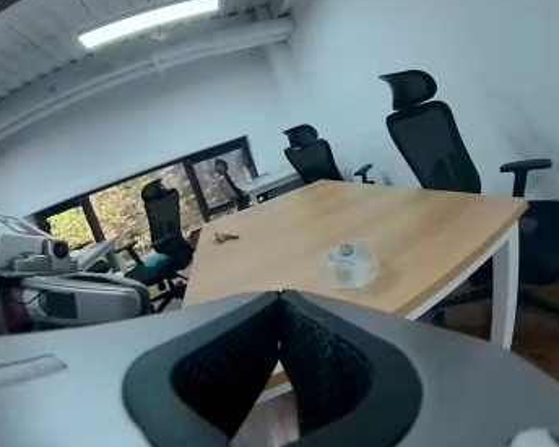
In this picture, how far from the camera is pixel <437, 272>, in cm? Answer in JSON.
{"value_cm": 39.3}
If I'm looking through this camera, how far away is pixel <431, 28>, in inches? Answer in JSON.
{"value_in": 39.6}
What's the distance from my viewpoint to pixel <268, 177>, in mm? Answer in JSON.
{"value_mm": 2776}
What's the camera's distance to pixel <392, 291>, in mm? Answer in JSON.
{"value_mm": 404}
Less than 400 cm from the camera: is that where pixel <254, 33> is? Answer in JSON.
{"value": true}
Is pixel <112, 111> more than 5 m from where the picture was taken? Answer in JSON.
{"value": false}
